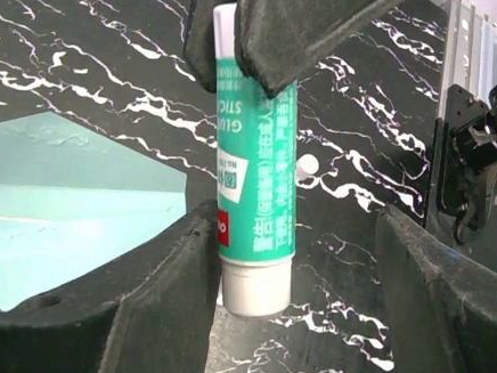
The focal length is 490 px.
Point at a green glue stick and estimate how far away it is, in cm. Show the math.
Position in the image: (255, 118)
Opposite edges: (217, 161), (294, 159)
Span in the image = sqrt((294 - 217)^2 + (161 - 159)^2) = 77 px
True span ≈ 1.8 cm
Distance = focal length * true span / span in the image = 490 * 1.8 / 77 = 11.5 cm
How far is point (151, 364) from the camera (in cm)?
7.6
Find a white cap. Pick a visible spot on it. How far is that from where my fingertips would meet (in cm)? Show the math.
Where the fingertips would meet: pixel (297, 209), depth ≈ 14.9 cm
White cap: pixel (255, 285), depth ≈ 11.8 cm
Ahead = object depth - fingertip depth = 11.8 - 14.9 = -3.1 cm
Right of the fingertips ≈ -1.0 cm
Down from the fingertips ≈ 1.5 cm
Straight-line distance = sqrt(ahead^2 + right^2 + down^2) = sqrt((-3.1)^2 + (-1.0)^2 + 1.5^2) = 3.6 cm
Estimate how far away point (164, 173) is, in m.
0.410
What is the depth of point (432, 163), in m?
0.597
